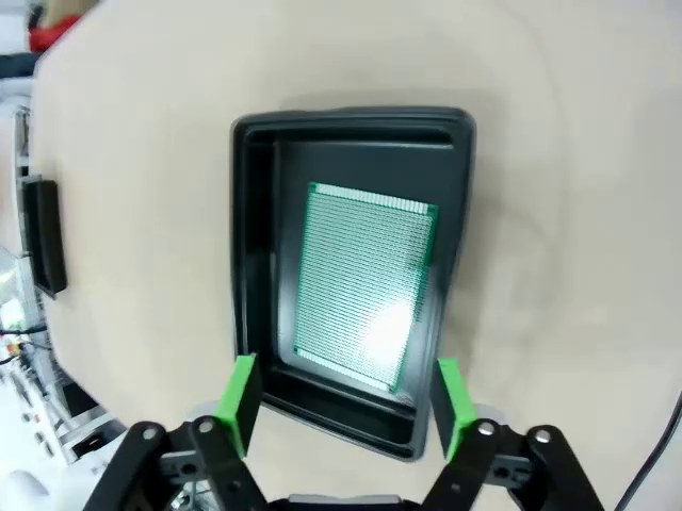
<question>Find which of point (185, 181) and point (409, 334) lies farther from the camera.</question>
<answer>Point (185, 181), I'd say.</answer>
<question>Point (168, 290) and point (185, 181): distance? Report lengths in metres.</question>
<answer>That's roughly 0.106 metres.</answer>
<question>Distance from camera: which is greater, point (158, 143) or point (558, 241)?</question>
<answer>Probably point (158, 143).</answer>
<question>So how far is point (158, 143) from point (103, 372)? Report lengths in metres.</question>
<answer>0.367 metres</answer>
